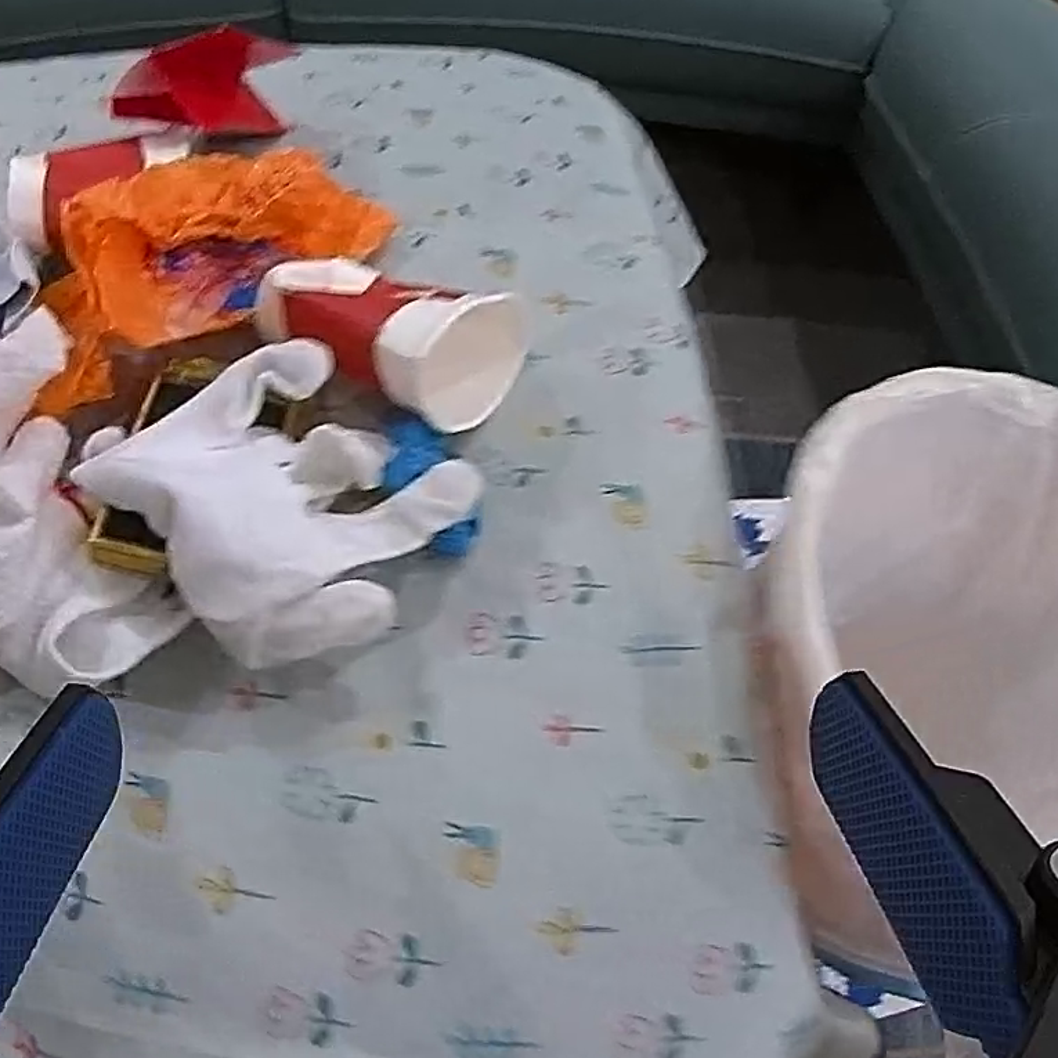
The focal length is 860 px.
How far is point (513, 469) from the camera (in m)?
0.311
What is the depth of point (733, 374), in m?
0.968
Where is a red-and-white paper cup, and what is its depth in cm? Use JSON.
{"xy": [439, 351], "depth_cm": 27.3}
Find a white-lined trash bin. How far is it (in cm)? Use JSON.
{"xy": [985, 551], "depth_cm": 38.4}
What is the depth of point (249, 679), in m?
0.255
